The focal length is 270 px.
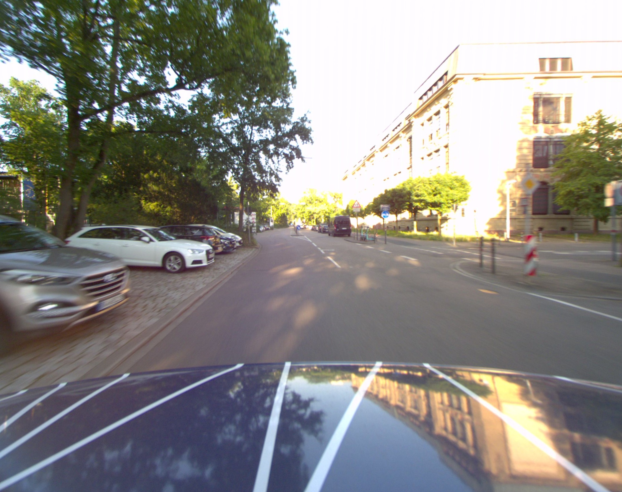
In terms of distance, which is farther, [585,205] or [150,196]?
[585,205]

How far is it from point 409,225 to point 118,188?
38.1 metres

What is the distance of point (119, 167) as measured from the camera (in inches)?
710

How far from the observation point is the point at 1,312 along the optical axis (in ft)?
8.39

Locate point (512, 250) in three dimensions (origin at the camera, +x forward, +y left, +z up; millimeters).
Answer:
(15433, -10654, -158)

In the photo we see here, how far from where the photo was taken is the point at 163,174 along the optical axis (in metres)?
17.7

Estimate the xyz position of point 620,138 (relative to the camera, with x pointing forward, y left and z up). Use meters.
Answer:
(23.17, -24.46, 8.63)

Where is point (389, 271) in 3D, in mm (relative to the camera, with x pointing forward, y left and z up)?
(8317, -2269, -723)

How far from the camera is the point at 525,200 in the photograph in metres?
29.6

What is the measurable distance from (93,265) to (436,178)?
23.4 meters

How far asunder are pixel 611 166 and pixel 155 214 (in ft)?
115

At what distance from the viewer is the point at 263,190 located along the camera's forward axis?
18.2 m

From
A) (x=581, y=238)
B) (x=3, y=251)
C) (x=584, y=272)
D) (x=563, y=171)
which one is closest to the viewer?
(x=3, y=251)

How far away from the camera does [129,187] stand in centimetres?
1855

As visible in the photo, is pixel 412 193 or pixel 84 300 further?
pixel 412 193

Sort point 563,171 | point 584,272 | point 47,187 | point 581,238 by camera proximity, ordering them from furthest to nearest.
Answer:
1. point 563,171
2. point 581,238
3. point 47,187
4. point 584,272

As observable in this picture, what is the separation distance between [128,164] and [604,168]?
37414 millimetres

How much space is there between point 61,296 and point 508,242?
23750 mm

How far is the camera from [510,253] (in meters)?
13.9

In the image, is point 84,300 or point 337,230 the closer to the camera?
point 84,300

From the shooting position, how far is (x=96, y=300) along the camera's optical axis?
3.57m

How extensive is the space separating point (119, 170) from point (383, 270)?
20.2 m

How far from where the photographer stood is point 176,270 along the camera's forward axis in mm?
7932
